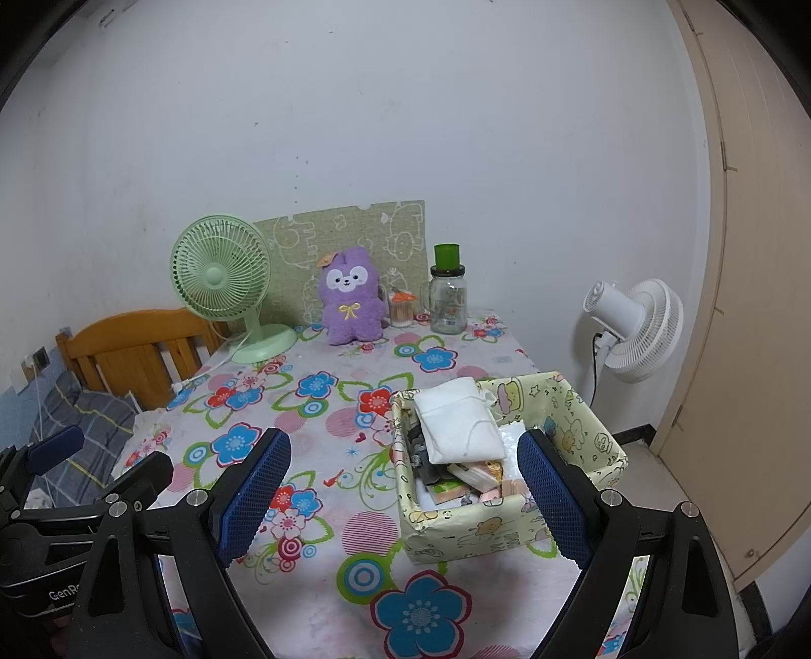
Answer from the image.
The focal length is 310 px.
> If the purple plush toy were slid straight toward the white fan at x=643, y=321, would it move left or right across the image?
right
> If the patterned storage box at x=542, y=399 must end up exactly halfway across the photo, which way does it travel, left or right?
left
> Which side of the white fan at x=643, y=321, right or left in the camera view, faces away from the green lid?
right
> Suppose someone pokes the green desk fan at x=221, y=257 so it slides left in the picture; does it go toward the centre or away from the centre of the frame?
away from the centre
